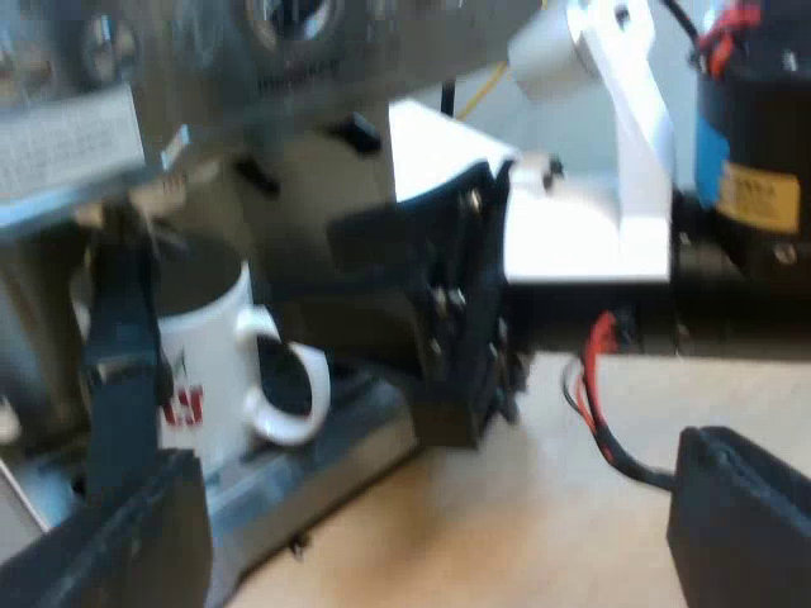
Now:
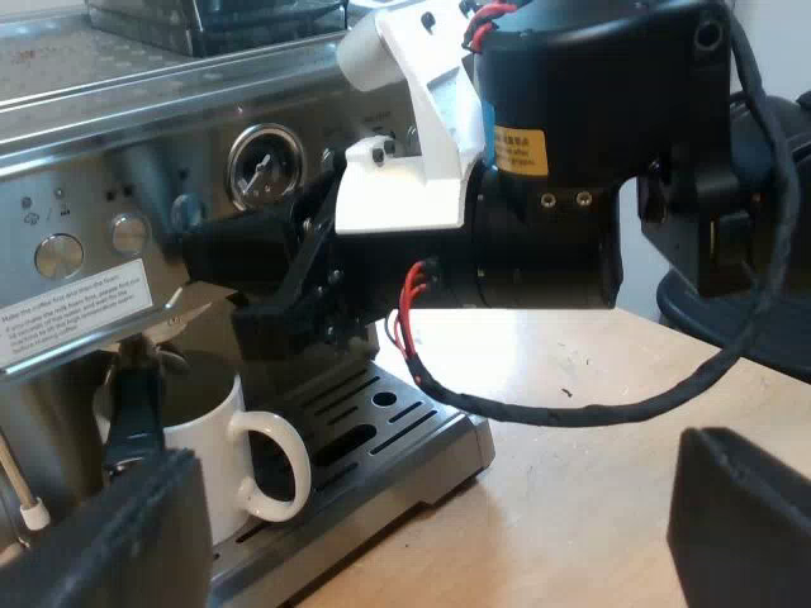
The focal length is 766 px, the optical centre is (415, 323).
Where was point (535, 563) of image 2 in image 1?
[577, 504]
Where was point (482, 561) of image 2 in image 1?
[516, 499]
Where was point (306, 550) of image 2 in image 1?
[319, 476]
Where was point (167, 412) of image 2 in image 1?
[161, 303]
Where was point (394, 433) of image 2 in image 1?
hidden
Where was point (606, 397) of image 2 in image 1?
hidden
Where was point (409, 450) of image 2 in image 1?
hidden
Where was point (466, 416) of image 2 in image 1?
hidden
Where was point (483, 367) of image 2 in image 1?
hidden
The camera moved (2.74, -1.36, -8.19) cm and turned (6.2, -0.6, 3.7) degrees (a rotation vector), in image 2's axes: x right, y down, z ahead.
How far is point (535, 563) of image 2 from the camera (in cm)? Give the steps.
Match in image 1: (577, 504)
Lens distortion: small
Without the rotation = (577, 504) rotated by (-6.2, 0.6, -3.7) degrees = (605, 583)
Parallax in x = 605 - 535 = 70 px
Pixels from centre = 605 - 415 = 190 px
Depth = (focal length * move right - pixels from centre * move ahead) / parallax = (766 * 2.74 - 190 * (-8.19)) / 70 = (2098.84 - (-1556.1)) / 70 = 3654.94 / 70 = 52.2 cm
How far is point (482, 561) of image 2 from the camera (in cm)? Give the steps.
Match in image 1: (516, 499)
Lens distortion: small
Without the rotation = (516, 499) rotated by (-6.2, 0.6, -3.7) degrees = (542, 582)
Parallax in x = 542 - 482 = 60 px
Pixels from centre = 542 - 415 = 127 px
Depth = (focal length * move right - pixels from centre * move ahead) / parallax = (766 * 2.74 - 127 * (-8.19)) / 60 = (2098.84 - (-1040.13)) / 60 = 3138.97 / 60 = 52.3 cm
